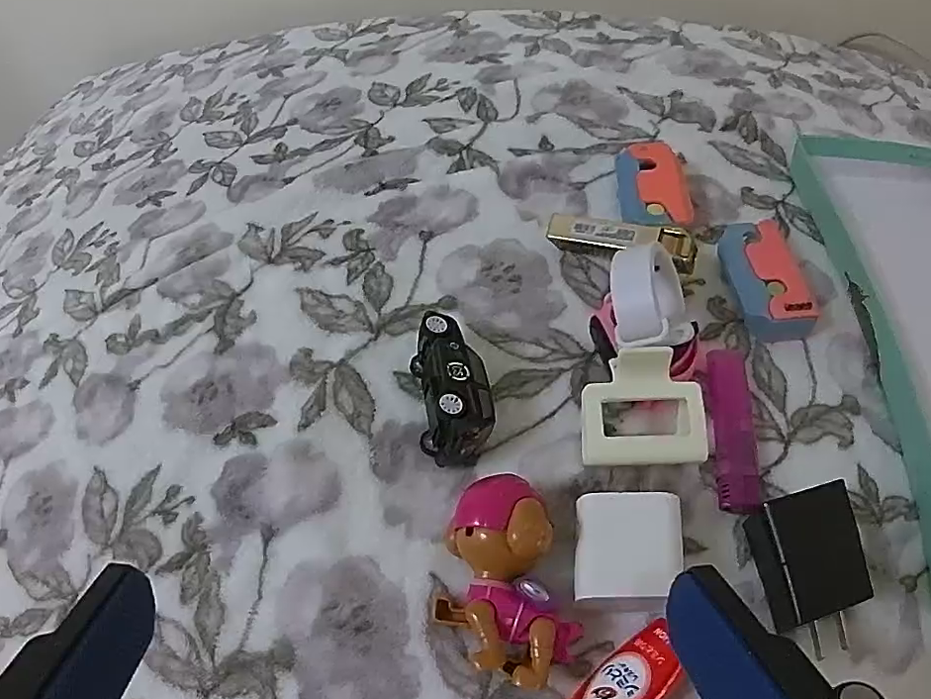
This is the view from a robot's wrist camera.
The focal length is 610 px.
Operator: Discarding the one that sits lower in the picture, which of the white cube charger at (628, 546) or the cream hair clip is kept?
Robot: The cream hair clip
Operator: Rotate this image 180 degrees: would the red glue tube then appear higher than the cream hair clip?
Robot: Yes
Operator: If the cream hair clip is handed over to where the black charger at (808, 560) sits, which way does it travel in the image, left or right?
Robot: Right
Operator: A curtain drawn sideways across the camera's view hides the white cube charger at (628, 546) sooner than the black toy car. Was it drawn from the left or right?
Robot: Right
Operator: If this photo were printed on thin paper and viewed through the back against a light, would the red glue tube appear to the left or right of the black toy car?
Robot: Left
Operator: To crop away whatever lies beyond the cream hair clip, on the side opposite the black charger at (808, 560), which edge of the image would you trim, left or right?
Robot: Left
